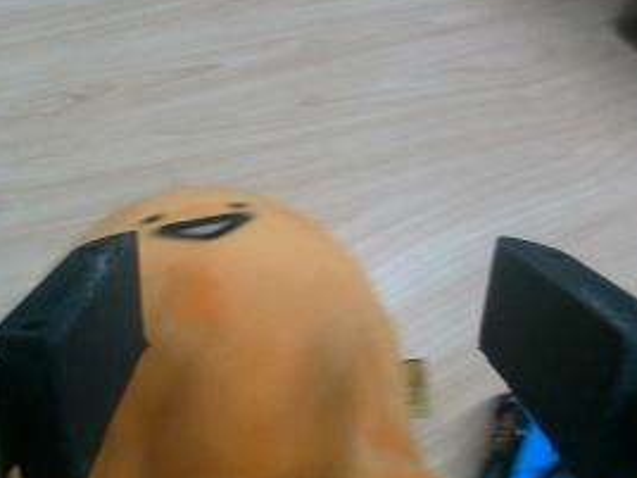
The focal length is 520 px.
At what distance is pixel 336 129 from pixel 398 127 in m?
0.04

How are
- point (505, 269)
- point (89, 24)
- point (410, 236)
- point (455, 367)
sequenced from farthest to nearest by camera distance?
point (89, 24), point (410, 236), point (455, 367), point (505, 269)

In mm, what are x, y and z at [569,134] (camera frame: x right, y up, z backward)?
(162, 68, -354)

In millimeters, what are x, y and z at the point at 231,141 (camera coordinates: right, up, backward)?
(-52, 57, -303)

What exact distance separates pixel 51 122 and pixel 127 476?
24.3cm

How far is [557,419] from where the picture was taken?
0.283 ft

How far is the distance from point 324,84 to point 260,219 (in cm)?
22.1

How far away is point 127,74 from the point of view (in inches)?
12.79

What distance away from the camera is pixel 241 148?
0.30 m

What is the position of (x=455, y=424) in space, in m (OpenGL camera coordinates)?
(0.057, -0.078, -0.222)

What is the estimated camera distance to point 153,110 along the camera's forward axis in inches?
12.15

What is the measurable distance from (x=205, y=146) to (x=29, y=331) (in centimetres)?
24.5

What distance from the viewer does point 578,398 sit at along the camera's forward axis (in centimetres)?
8.2

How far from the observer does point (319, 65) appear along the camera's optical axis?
14.18 inches

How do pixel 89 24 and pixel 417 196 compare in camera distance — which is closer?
pixel 417 196

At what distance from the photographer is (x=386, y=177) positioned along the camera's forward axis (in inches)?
11.97

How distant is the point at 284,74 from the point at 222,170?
0.10 metres

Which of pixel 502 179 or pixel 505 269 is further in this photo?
pixel 502 179

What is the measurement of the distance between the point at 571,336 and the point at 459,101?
30.1cm

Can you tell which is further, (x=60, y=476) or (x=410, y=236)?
(x=410, y=236)

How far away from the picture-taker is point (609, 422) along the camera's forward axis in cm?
7.6

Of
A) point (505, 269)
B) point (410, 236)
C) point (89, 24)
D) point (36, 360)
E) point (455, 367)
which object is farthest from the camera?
point (89, 24)

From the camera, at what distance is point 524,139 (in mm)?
345
